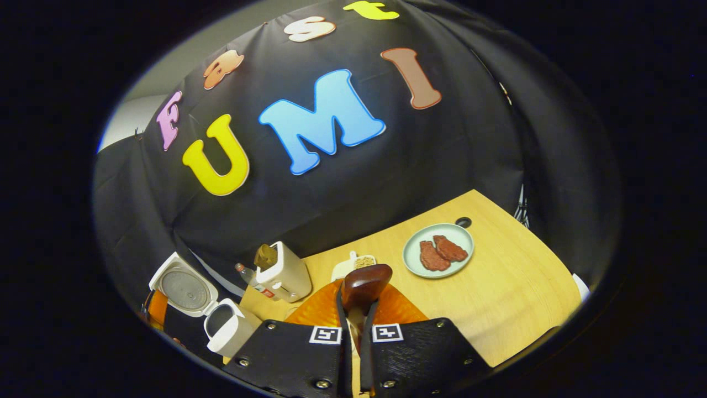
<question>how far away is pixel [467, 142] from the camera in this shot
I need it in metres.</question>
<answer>Its depth is about 0.532 m.</answer>
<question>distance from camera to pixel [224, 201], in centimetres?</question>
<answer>Around 58.8 cm.</answer>
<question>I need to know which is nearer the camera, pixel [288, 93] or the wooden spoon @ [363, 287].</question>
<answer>Closer: the wooden spoon @ [363, 287]</answer>
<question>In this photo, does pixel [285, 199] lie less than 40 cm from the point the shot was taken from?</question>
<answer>No</answer>
